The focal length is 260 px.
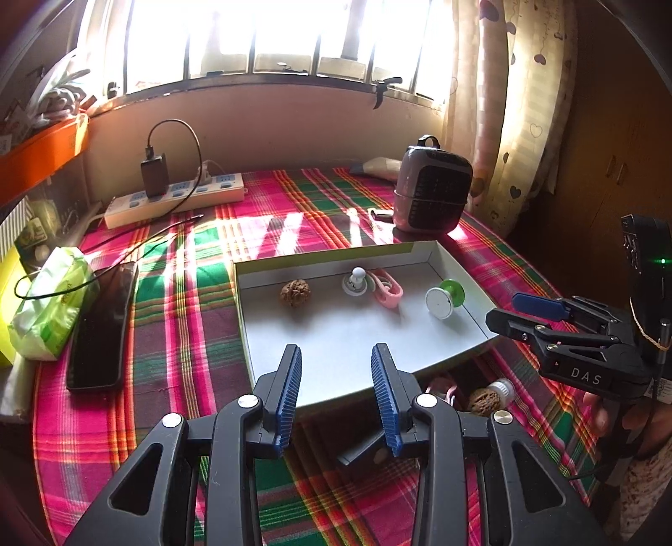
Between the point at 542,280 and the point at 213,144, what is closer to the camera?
the point at 542,280

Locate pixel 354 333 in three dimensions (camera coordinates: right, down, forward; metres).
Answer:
(0.017, 0.044, 0.235)

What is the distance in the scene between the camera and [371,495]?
0.134 m

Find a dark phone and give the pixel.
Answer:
(102,327)

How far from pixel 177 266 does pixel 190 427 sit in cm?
25.2

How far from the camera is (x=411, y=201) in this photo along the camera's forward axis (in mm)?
337

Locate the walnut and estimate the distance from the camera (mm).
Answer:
(295, 292), 230 mm

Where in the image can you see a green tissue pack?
[50,302]

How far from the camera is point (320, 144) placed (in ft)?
1.796

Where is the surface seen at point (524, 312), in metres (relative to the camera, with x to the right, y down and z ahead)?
(0.177, 0.025, 0.195)

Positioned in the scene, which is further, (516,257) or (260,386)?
(516,257)

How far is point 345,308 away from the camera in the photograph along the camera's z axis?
25.4 cm

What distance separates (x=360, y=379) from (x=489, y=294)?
22.5 cm

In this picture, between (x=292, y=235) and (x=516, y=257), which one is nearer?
(x=292, y=235)

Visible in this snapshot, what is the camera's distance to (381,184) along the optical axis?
534 millimetres

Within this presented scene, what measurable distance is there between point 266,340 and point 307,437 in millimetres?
90

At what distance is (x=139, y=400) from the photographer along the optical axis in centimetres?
15.0

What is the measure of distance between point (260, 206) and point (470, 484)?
1.448 feet

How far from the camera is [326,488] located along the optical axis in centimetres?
13.6

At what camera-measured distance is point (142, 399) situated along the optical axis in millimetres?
152
